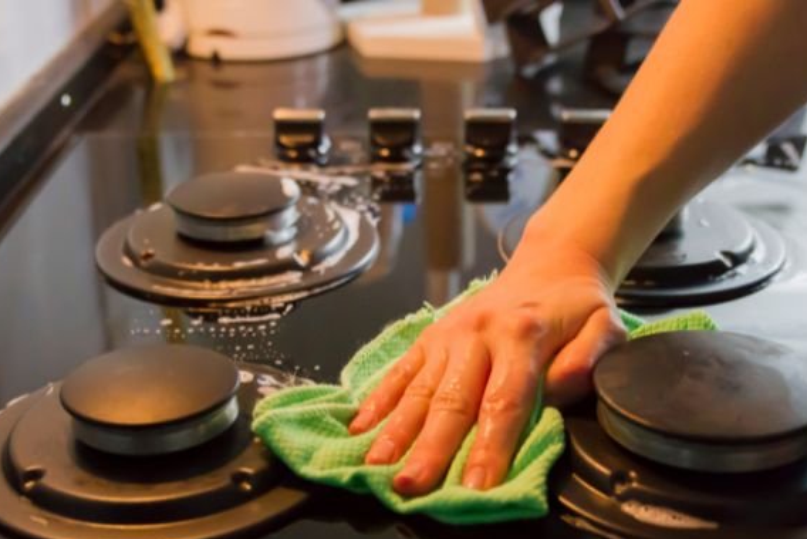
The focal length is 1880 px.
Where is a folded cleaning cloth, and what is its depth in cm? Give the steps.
Location: (343, 455)
Endpoints: (262, 438), (713, 327)
Span in the image = sqrt((713 - 262)^2 + (438 - 327)^2) = 464 px
True span: about 21.9 cm
Depth = focal length * true span / span in the image = 1880 * 21.9 / 464 = 88.7 cm
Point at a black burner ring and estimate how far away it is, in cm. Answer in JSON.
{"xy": [124, 487], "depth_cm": 86.3}
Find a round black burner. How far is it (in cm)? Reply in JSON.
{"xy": [728, 425], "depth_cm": 85.2}
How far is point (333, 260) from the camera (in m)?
1.120
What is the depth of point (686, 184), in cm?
101.9
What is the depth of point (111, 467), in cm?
87.7
